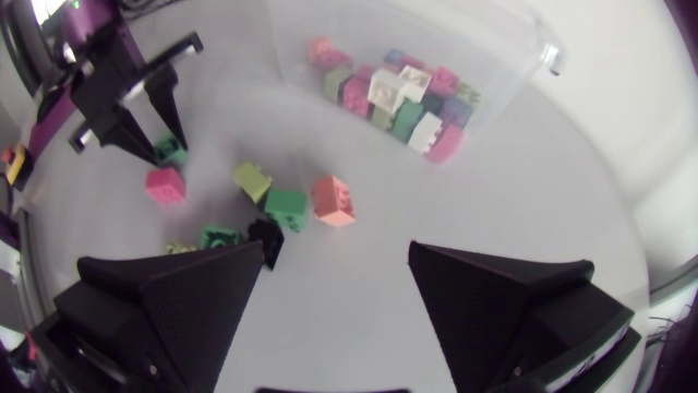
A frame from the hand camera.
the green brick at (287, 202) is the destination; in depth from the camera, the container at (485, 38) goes farther
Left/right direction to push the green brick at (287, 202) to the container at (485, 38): right.
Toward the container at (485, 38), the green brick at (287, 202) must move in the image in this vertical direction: up.
